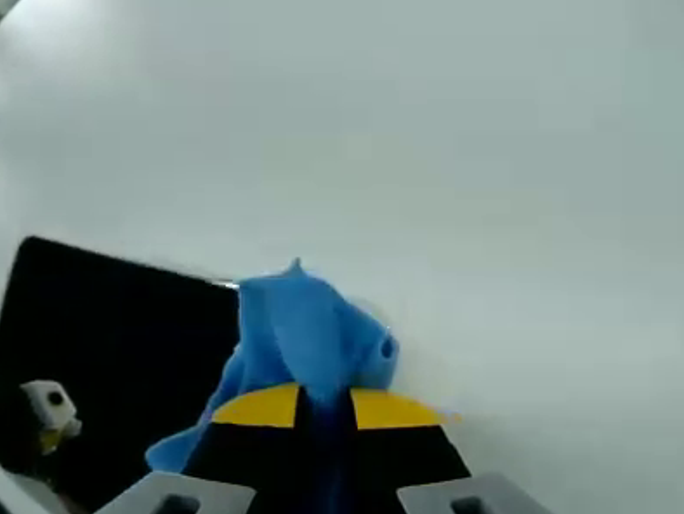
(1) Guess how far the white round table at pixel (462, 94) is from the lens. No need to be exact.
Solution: Approx. 17 cm
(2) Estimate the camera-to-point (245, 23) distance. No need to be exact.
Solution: Approx. 21 cm
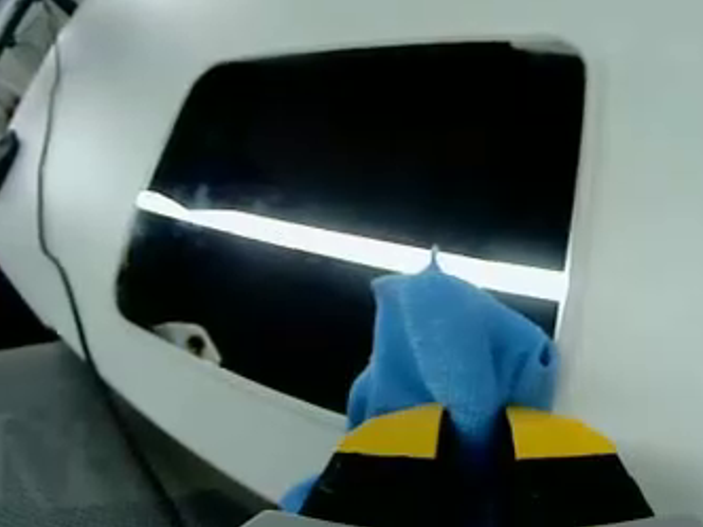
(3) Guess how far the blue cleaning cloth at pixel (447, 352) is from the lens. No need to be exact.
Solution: Approx. 11 cm
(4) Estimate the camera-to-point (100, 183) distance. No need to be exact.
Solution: Approx. 29 cm
